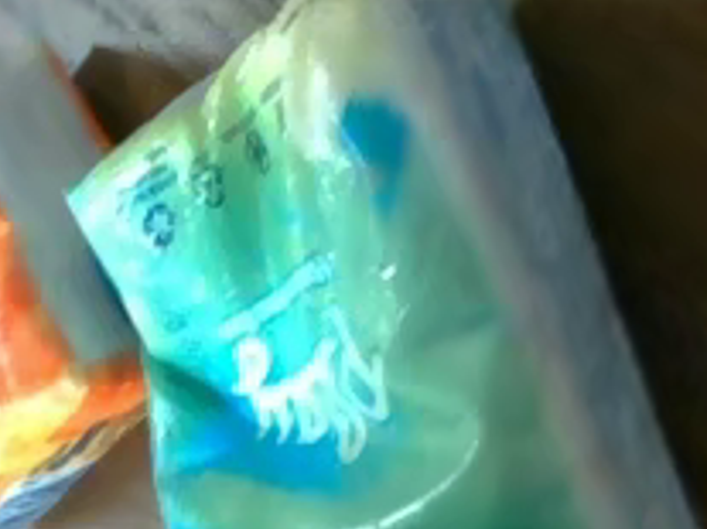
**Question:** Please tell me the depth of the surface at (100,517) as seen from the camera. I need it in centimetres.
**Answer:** 18.3

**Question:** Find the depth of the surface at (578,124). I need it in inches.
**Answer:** 4.6

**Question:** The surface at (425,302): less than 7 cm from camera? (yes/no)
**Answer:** No

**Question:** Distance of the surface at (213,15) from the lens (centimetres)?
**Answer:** 15.2

